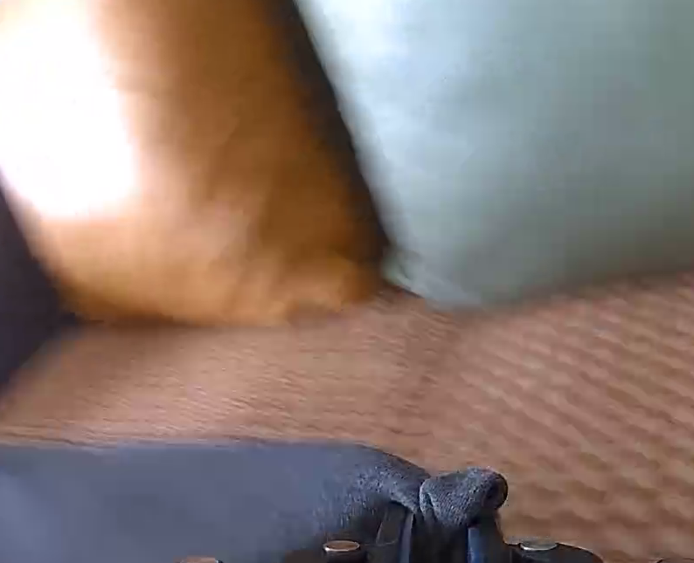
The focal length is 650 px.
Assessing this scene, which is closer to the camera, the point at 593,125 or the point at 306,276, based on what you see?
the point at 593,125

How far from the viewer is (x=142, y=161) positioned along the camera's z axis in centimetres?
44.3

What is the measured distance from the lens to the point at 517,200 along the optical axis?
29.7 cm

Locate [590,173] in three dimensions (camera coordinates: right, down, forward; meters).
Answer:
(0.105, -0.050, 0.269)

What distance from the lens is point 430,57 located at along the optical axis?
0.934 feet

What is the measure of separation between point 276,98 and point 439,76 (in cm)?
15.5

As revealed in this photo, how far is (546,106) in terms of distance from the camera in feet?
0.858

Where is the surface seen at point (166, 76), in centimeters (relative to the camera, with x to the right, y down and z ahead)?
(-12.0, -13.7, 40.3)

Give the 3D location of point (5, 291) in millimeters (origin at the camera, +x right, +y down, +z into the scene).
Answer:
(-430, -2, 736)

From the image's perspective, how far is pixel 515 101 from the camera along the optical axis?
26.9cm

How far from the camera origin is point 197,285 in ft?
1.559

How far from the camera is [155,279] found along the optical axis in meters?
0.505

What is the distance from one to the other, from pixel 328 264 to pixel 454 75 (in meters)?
0.185

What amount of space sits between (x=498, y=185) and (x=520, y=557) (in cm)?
22.8

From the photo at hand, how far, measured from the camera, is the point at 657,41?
220 mm

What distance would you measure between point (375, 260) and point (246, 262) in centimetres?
8.8

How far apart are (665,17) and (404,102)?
132 mm

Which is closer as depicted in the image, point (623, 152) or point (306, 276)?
point (623, 152)

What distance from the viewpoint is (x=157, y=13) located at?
0.389 m

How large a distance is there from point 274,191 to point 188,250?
0.085m

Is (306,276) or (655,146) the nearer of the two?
(655,146)
